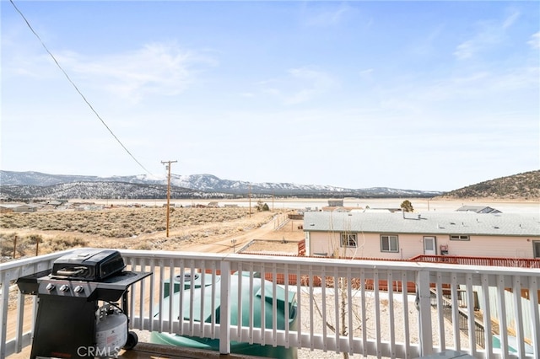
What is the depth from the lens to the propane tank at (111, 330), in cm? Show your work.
Edge pixels: (108, 303), (108, 357)
Physical size parallel to the image plane ≈ 33.8 cm
Size in pixels = 357 - 303 = 54 px
Focal length ≈ 280 px
Depth = focal length * physical size / size in pixels = 280 * 33.8 / 54 = 175.3 cm
